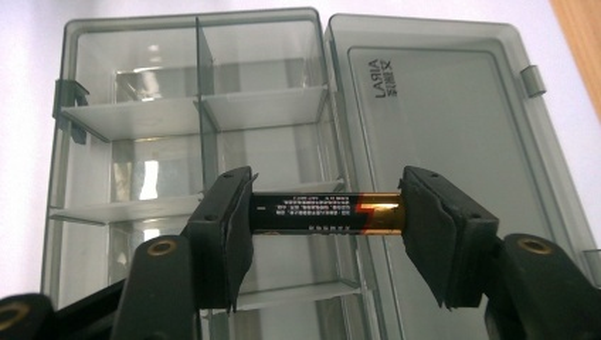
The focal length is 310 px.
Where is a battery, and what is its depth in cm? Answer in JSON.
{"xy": [287, 214], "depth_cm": 8.4}
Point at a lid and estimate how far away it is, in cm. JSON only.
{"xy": [438, 88], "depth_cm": 20.4}
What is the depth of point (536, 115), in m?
0.204
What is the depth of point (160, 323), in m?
0.046
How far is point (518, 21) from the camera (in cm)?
22.4
